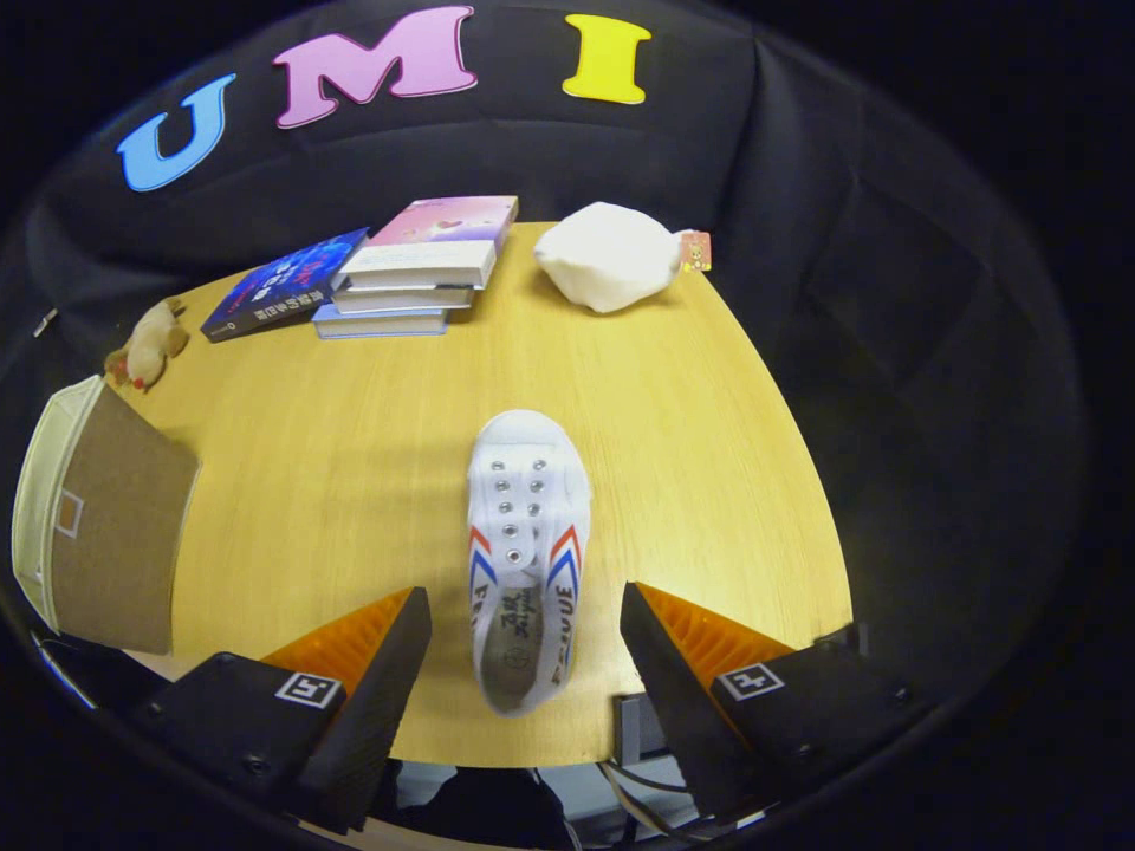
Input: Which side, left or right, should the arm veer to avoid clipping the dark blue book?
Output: right
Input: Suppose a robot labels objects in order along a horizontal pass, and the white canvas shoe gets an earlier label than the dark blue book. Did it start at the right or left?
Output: right
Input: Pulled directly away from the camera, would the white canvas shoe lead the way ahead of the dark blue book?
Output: no
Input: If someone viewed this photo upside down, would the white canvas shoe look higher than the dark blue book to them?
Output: yes
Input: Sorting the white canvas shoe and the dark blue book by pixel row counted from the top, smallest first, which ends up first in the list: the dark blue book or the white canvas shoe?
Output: the dark blue book
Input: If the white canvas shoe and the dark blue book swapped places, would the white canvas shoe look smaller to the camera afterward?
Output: yes
